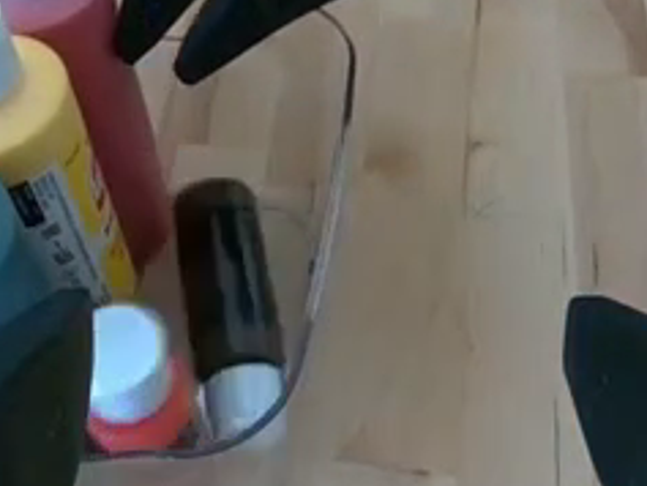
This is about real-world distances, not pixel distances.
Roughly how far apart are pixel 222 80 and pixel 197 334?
156mm

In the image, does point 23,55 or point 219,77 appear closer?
point 23,55

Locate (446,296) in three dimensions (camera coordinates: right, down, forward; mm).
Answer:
(48, 21, 365)

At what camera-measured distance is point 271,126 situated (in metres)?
0.417

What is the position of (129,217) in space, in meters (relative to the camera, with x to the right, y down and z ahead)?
(-0.076, -0.010, 0.342)

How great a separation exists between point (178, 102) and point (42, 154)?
0.189m

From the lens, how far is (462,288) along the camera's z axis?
0.367 meters

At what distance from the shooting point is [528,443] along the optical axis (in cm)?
33.2

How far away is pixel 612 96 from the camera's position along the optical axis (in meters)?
0.423

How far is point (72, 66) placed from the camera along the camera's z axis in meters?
0.273

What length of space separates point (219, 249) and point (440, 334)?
0.093m

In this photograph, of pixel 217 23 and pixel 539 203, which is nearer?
pixel 217 23

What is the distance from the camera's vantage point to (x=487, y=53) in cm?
44.1

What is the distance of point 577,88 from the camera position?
427mm

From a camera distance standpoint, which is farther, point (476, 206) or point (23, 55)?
point (476, 206)

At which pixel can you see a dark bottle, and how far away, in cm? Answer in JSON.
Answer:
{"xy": [227, 290], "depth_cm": 32.9}

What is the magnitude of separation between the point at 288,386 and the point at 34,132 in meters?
0.145

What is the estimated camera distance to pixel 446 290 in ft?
1.203
